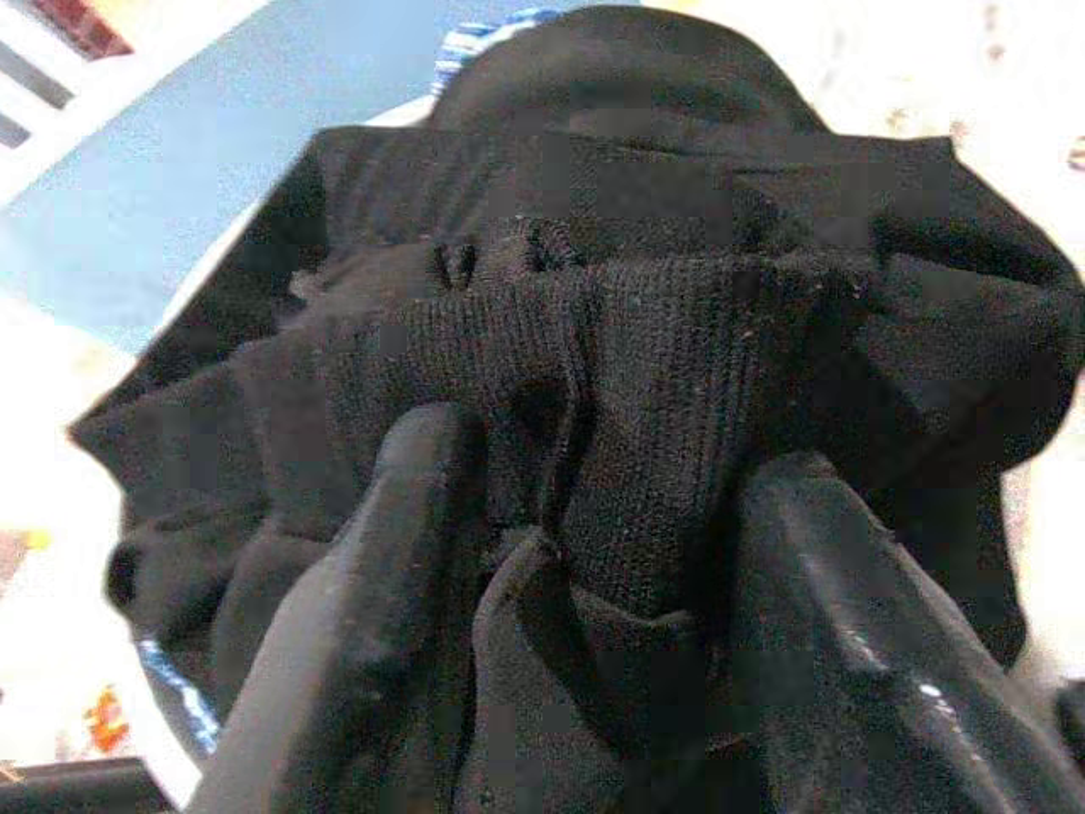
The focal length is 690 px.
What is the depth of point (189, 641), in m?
0.179
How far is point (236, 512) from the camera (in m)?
0.180
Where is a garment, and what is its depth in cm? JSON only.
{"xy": [672, 284], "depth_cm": 7.7}
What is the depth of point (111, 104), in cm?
27.7
